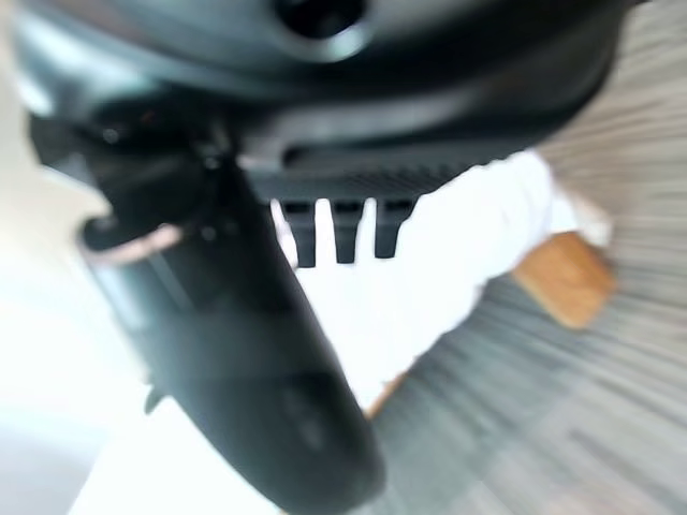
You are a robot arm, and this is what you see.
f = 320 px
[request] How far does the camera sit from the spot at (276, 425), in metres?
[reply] 0.070 metres
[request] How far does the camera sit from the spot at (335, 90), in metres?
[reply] 0.056 metres
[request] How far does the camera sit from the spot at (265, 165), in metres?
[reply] 0.068 metres
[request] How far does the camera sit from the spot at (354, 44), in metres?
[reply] 0.050 metres
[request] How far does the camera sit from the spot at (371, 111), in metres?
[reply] 0.060 metres
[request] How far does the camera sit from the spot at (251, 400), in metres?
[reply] 0.068 metres
